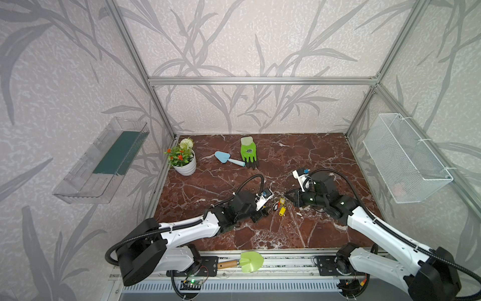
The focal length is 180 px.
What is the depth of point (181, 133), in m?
1.257
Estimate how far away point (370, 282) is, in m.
0.707
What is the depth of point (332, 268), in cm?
74.1
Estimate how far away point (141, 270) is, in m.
0.407
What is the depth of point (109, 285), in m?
0.719
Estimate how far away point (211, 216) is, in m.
0.580
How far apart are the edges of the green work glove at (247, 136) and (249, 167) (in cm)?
22.6
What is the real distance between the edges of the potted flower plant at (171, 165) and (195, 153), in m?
0.139
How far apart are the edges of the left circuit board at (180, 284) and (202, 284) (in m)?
0.082
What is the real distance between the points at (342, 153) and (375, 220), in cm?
68.3
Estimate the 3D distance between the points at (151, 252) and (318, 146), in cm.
102.8
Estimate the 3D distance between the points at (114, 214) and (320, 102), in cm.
116.9
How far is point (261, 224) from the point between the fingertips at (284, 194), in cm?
19.8
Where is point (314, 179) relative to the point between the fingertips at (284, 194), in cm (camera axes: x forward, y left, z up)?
-16.0, -7.7, 8.9
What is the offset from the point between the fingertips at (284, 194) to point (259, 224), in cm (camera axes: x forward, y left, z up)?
7.7, 10.3, -16.0
